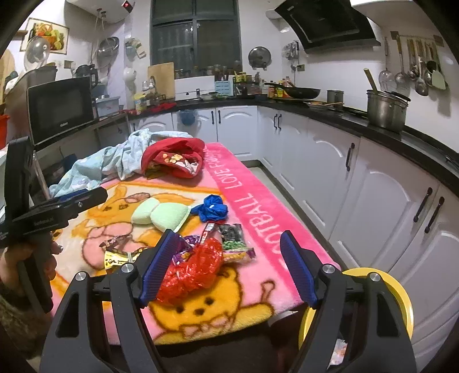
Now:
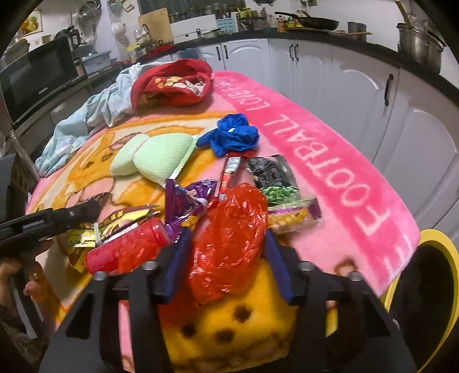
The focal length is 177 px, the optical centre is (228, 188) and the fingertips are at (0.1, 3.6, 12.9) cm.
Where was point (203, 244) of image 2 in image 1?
[190, 264]
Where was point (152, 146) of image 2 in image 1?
[162, 209]
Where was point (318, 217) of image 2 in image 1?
[253, 257]
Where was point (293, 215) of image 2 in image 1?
[237, 254]
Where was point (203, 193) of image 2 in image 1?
[192, 241]
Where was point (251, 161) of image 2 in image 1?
[220, 226]
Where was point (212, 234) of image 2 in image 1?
[195, 259]
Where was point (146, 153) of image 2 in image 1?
[159, 213]
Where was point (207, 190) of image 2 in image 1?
[195, 240]
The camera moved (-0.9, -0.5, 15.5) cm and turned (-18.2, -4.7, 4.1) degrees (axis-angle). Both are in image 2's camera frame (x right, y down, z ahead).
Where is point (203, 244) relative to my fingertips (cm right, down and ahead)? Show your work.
Same point in image 1: (190, 264)
Lens distortion: too large to triangulate
Estimated depth ≈ 11.1 cm
Right of the camera ≈ -1.6 cm
Down from the camera ≈ 3.7 cm
From the fingertips = (right, down, depth) − fingertips = (-1.6, 3.7, 11.1) − (0.1, 3.6, 12.9) = (-1.7, 0.1, -1.8) cm
Would the fingertips close on that exact spot? yes
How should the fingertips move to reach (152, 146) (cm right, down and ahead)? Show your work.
Same point in image 1: (162, 209)
Lens distortion: too large to triangulate
Estimated depth ≈ 21.6 cm
Right of the camera ≈ -10.2 cm
Down from the camera ≈ -5.6 cm
From the fingertips = (right, down, depth) − fingertips = (-10.2, -5.6, 21.6) − (0.1, 3.6, 12.9) = (-10.3, -9.2, 8.7) cm
Would the fingertips close on that exact spot? no
